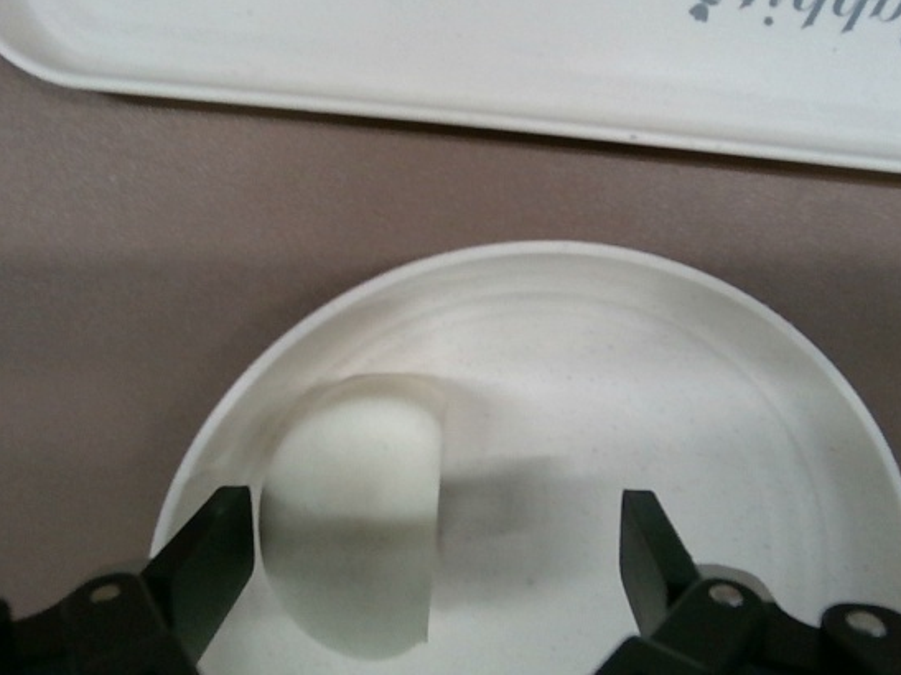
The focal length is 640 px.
How much must you move, and which ways, to put your fingers on the tray at (779, 23)? Measure in inches. Reply in plain English.
Answer: Move 3.6 inches to the right, 5.2 inches up and 0.7 inches forward.
My fingers vs the plate at (600, 369): how far apart, left to right? Measure in inches. Reply in plain English.
Answer: Probably 1.8 inches to the right.
From what the wrist cam shows, up or down to be dead-on the plate at (600, 369)? Reply in plain English.
Answer: Up, toward the plate at (600, 369).
How far does the camera sit from the plate at (600, 369)? Measure in inches. Reply in plain English.
Answer: Depth: 7.0 inches.
